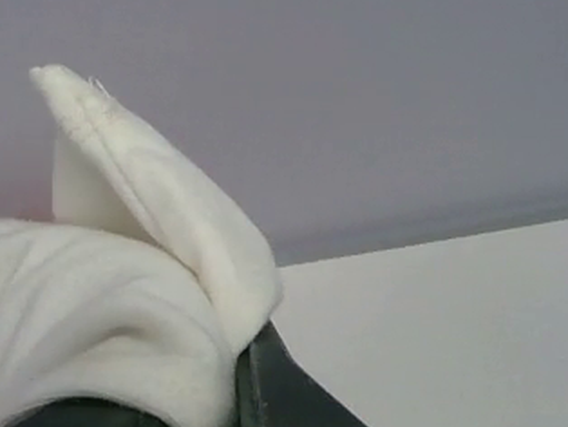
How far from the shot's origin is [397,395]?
0.636 m

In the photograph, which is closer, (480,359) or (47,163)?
(47,163)

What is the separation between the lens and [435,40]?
0.591m

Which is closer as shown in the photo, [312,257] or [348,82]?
[348,82]

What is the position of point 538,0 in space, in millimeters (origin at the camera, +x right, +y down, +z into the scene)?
(212, -178, 611)

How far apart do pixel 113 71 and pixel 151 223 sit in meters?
0.359

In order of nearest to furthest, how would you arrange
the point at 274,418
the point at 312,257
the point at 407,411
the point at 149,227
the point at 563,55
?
the point at 274,418 < the point at 149,227 < the point at 407,411 < the point at 563,55 < the point at 312,257

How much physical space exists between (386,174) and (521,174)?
7.77 inches

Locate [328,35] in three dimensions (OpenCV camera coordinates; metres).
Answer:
(0.033, -0.133, 0.539)

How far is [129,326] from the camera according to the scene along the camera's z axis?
0.123 meters

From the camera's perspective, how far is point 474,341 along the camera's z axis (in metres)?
0.703

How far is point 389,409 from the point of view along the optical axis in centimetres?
62.4

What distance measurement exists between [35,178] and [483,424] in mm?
435

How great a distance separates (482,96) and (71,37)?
1.279 feet

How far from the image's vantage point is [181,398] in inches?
3.55

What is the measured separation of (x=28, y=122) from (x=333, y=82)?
0.786 ft

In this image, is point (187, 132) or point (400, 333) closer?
point (187, 132)

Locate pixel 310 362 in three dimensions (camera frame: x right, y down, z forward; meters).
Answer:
(0.023, 0.135, 0.643)

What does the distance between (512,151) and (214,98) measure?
0.371 m

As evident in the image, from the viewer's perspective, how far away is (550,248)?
2.723ft

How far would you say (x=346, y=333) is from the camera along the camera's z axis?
67.3 cm

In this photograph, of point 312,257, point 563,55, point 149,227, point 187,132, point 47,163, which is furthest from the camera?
point 312,257

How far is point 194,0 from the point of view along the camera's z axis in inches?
18.43
